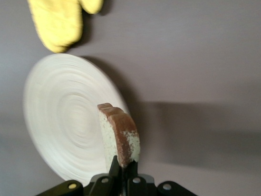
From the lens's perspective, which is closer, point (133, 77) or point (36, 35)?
point (133, 77)

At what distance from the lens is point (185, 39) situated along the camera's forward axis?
0.922ft

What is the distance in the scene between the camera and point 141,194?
0.10 meters

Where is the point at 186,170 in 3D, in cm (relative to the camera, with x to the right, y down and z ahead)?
(10.2, 13.2, 33.0)

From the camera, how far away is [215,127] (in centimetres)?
28.9

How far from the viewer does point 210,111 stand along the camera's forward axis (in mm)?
287

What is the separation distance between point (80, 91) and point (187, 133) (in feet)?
0.76

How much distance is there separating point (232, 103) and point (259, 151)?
83 mm

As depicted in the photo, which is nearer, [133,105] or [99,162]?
[133,105]

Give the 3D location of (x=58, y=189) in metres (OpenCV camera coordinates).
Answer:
(-0.042, 0.054, 0.108)

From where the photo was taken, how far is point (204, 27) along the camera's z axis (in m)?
0.27

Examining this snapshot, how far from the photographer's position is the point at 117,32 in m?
0.34

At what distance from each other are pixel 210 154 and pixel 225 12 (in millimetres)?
221

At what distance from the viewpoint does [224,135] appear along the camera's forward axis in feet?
0.93

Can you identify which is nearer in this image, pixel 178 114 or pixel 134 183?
pixel 134 183

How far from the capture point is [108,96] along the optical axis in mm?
337

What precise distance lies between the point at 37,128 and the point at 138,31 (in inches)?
13.84

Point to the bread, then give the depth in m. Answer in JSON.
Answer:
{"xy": [119, 134], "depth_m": 0.140}
